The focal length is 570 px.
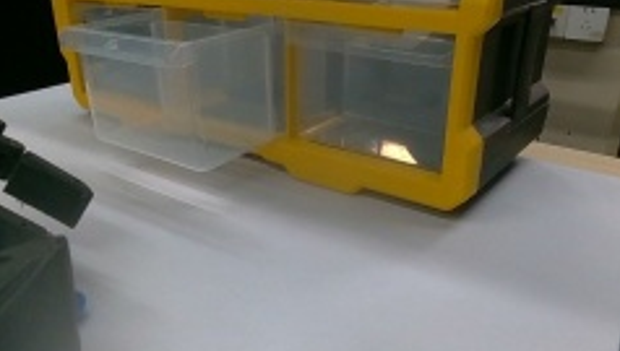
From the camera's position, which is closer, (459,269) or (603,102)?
(459,269)

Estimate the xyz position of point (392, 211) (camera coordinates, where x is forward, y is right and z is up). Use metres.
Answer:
(0.354, 0.051, -0.023)

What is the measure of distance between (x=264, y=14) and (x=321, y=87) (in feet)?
0.20

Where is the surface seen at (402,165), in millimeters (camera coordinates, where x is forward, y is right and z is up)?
(357, 57, 6)

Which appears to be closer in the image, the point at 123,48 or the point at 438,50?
the point at 438,50

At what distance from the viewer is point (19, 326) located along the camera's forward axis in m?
0.07

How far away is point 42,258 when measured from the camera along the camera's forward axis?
0.249ft

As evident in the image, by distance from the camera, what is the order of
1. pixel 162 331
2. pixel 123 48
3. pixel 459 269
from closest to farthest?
pixel 162 331 < pixel 459 269 < pixel 123 48

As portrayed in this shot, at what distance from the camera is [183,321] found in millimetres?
252

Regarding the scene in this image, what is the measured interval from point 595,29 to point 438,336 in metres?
1.44

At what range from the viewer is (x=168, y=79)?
32.9 centimetres

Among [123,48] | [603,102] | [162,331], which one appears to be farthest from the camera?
[603,102]

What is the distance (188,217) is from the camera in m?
0.35

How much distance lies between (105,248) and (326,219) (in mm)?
130

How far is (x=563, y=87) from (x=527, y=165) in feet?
4.17

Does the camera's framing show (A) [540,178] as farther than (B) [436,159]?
Yes

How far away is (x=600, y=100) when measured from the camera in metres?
1.51

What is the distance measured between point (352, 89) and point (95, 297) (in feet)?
0.66

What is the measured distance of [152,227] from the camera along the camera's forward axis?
33.5 cm

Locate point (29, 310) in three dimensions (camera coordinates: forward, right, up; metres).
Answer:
(0.071, -0.036, -0.018)

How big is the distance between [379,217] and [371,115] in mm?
67

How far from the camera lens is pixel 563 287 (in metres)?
0.28

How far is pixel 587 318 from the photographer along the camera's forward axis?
10.03 inches
